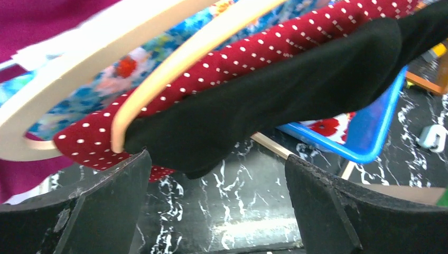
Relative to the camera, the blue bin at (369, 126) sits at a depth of 46.6 cm.
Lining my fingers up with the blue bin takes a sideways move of 31.1 cm right.
